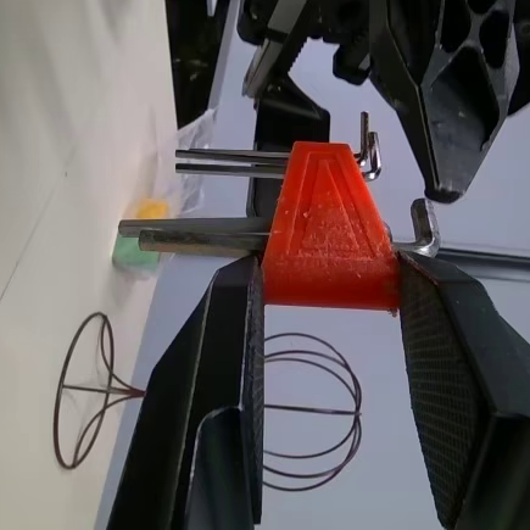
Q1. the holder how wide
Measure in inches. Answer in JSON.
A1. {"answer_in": 1.0}

